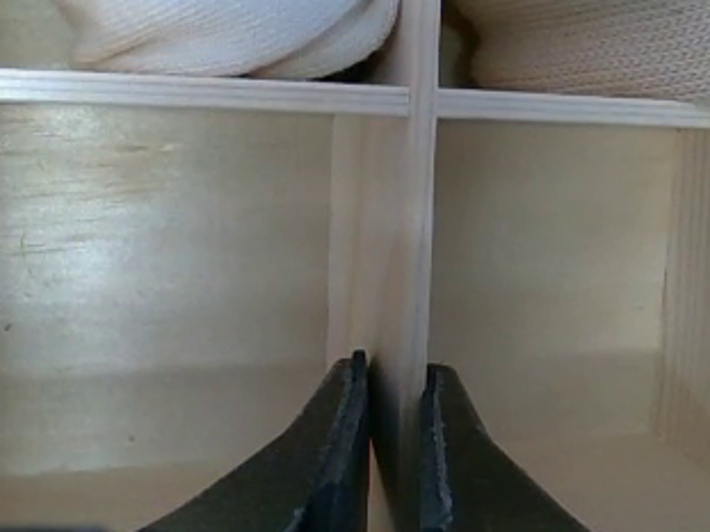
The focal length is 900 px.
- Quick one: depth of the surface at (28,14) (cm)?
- 15.6 cm
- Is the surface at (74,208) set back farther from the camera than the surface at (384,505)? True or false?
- true
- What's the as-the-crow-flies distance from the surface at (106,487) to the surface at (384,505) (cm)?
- 6.0 cm
